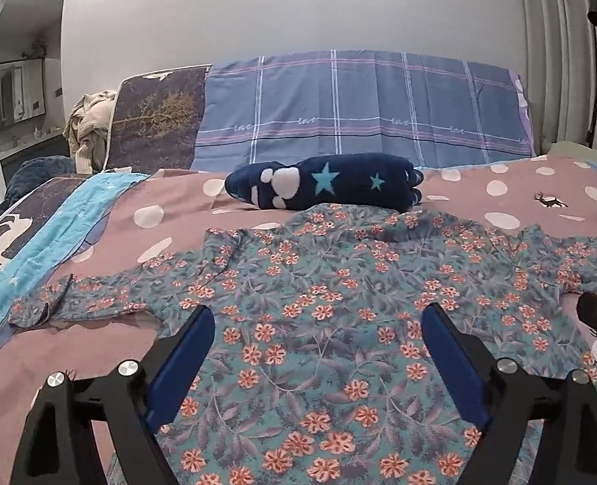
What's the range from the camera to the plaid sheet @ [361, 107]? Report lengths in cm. About 100.2 centimeters.
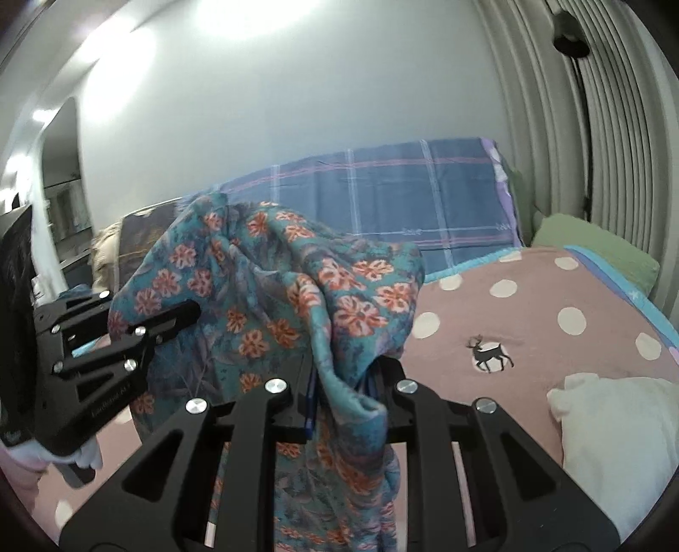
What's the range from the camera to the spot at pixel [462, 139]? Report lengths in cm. About 92.0 centimeters.
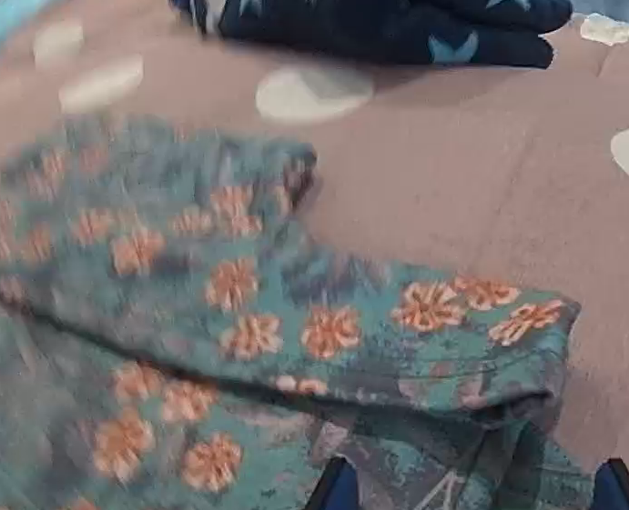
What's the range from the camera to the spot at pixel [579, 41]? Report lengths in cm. About 58.8 centimeters.
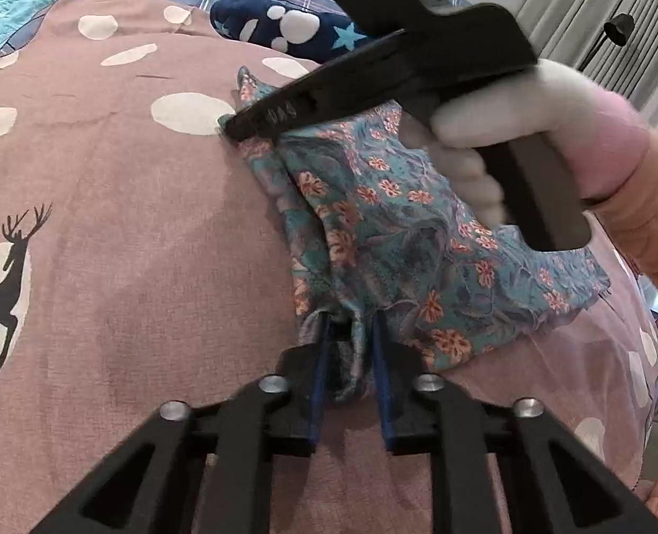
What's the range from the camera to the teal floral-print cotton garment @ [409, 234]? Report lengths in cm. About 17.0 centimeters.
